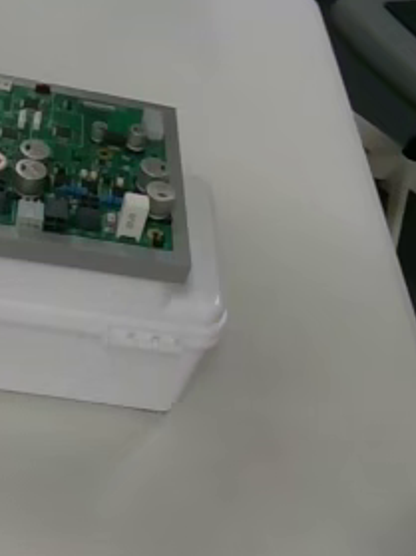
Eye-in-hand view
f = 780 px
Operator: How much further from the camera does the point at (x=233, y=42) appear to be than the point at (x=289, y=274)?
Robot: about 28.4 centimetres
